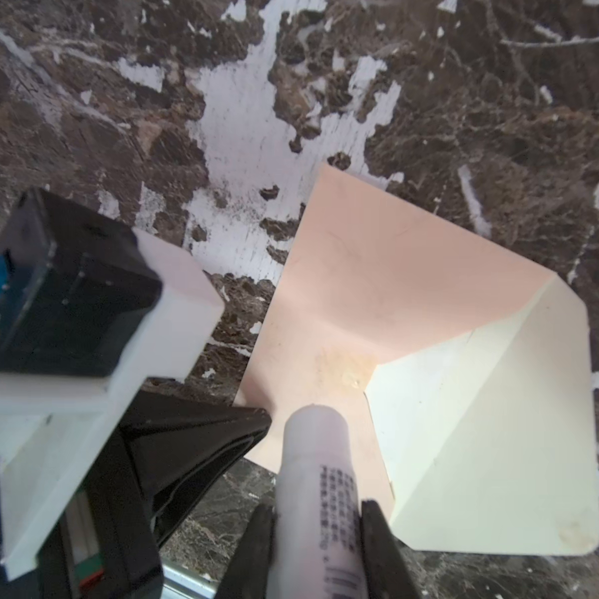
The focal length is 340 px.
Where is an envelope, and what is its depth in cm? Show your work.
Location: (423, 331)
Endpoints: (269, 309), (596, 463)
Apparent span = sqrt((596 - 269)^2 + (463 - 309)^2) = 361 px
Actual span ≈ 18.0 cm
Distance = focal length * actual span / apparent span = 340 * 18.0 / 361 = 17.0 cm
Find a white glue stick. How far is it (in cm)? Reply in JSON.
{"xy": [317, 543], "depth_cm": 7.8}
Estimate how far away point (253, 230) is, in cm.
16.7
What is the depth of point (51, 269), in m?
0.065
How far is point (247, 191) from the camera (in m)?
0.163
